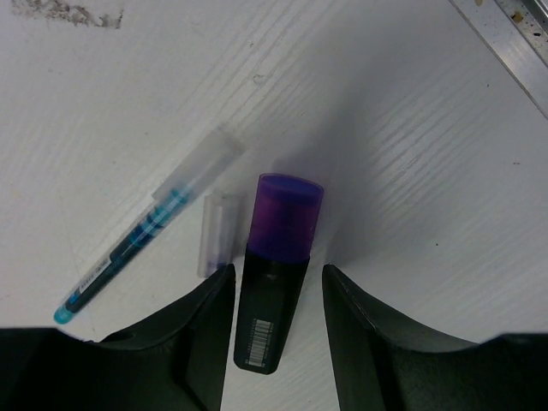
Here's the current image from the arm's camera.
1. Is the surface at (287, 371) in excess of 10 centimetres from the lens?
yes
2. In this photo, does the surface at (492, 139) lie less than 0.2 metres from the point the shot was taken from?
yes
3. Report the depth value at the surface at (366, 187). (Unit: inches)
~5.5 inches
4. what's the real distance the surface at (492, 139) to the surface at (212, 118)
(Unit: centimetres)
~10.9 centimetres
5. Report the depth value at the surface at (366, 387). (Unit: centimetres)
~7.4 centimetres
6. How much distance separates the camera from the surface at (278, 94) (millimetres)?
~130 millimetres
